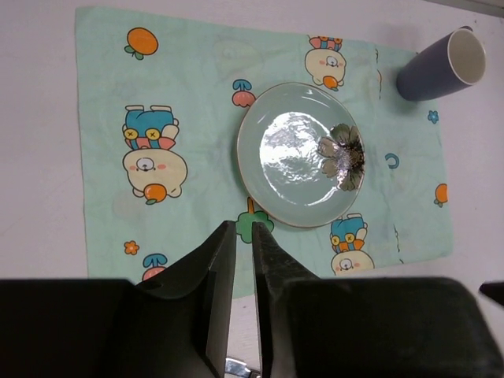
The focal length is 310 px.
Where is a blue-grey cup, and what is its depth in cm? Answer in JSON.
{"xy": [450, 66], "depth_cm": 41.9}
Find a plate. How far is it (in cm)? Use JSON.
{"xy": [300, 149], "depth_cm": 43.6}
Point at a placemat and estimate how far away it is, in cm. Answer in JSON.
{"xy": [168, 86], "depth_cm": 38.1}
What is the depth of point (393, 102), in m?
0.508
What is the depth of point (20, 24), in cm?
33.1
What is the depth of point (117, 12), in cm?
36.8
